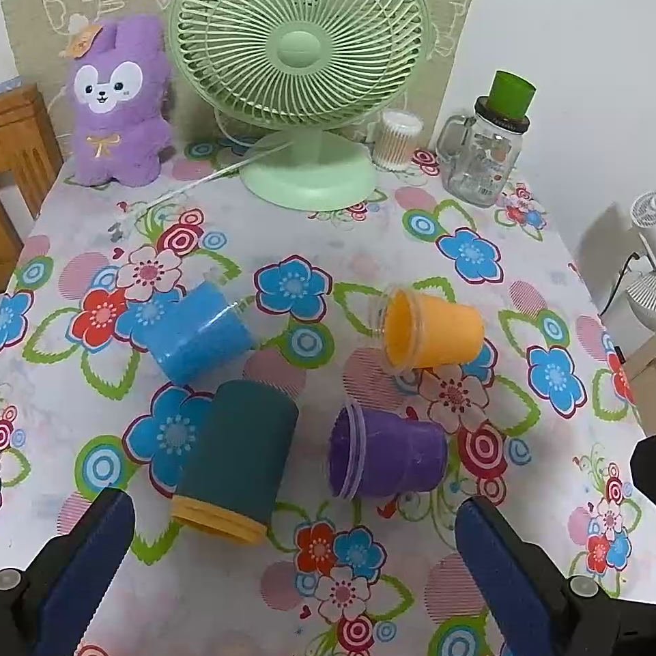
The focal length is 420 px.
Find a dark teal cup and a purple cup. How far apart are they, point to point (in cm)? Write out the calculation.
Dark teal cup: at (239, 453), depth ≈ 26.9 cm
Purple cup: at (388, 451), depth ≈ 26.3 cm
Offset in the image plane ≈ 9.6 cm
Depth offset = 26.9 - 26.3 = 0.6 cm
Total distance = √(offset in the image plane² + depth offset²) = √(9.6² + 0.6²) = 9.6 cm
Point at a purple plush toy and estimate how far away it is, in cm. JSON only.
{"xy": [118, 102], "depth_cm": 37.7}
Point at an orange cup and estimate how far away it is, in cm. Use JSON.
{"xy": [432, 327], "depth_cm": 31.6}
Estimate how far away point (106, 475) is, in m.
0.31
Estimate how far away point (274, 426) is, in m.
0.29
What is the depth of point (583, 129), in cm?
49.4
